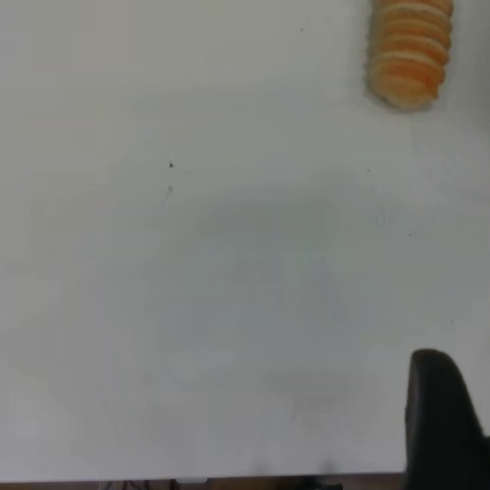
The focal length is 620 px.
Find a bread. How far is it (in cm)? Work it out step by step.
Location: (410, 30)
Opposite edges: (371, 51), (448, 55)
Apparent span = √((448 - 371)² + (55 - 51)²) = 77 px
True span ≈ 6.1 cm
Distance from the camera = focal length × true span / apparent span = 620 × 6.1 / 77 = 49.1 cm
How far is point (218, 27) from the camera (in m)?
0.539
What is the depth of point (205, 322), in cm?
45.0
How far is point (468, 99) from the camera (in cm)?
51.8
